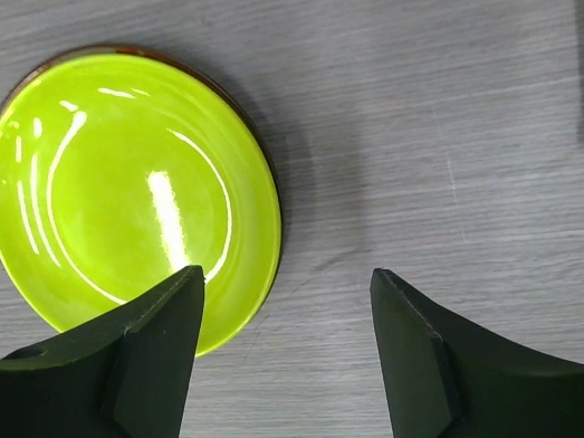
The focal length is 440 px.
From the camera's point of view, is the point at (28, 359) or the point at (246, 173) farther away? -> Looks like the point at (246, 173).
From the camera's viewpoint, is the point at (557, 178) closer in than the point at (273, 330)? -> Yes
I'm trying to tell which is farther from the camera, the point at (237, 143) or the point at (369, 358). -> Looks like the point at (369, 358).
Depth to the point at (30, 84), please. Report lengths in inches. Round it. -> Its depth is about 8 inches.
